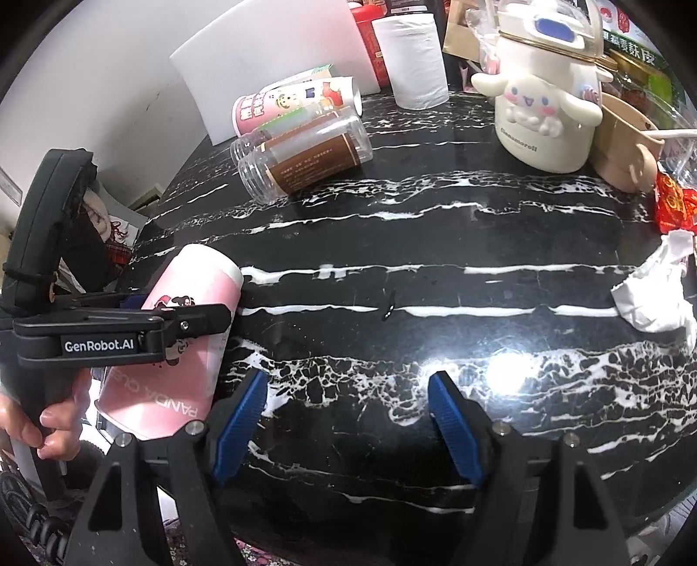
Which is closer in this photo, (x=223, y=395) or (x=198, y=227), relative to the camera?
(x=223, y=395)

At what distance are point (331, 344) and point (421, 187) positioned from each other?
5.84 inches

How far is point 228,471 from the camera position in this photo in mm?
69

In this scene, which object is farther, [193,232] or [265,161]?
[193,232]

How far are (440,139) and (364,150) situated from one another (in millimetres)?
90

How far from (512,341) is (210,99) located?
0.588 meters

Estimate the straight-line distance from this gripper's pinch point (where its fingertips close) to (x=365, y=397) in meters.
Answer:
0.030

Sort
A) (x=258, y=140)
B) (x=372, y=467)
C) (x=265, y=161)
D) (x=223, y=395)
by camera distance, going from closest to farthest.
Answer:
(x=372, y=467)
(x=223, y=395)
(x=265, y=161)
(x=258, y=140)

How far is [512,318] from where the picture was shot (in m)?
0.139

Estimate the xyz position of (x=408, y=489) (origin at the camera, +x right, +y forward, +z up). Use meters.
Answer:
(0.034, 0.118, -0.104)

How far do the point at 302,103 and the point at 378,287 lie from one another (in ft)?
0.855

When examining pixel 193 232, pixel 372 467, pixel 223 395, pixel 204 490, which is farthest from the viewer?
pixel 193 232

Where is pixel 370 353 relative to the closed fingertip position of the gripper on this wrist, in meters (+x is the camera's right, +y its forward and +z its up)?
(0.014, 0.031, 0.005)

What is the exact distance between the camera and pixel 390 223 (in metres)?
0.200

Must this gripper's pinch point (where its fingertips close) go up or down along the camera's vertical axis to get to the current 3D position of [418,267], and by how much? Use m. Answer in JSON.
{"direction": "up", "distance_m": 0.059}

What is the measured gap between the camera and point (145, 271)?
31.1 cm

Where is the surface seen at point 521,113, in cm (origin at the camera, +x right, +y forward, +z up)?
(12.5, 12.4, 13.4)

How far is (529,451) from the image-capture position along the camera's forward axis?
6.1cm

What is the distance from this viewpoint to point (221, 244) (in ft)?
0.856

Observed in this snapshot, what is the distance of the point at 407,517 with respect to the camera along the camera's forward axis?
0.110 m

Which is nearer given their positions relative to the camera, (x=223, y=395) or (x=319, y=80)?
(x=223, y=395)

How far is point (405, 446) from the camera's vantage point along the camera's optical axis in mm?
130

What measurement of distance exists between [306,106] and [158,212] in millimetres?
350

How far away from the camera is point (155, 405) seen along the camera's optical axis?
0.120 meters

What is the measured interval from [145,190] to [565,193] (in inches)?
50.62

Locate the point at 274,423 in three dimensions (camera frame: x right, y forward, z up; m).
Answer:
(-0.047, 0.159, -0.081)

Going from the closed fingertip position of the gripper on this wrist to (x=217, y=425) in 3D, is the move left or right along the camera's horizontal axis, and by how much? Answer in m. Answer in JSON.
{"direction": "left", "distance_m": 0.046}
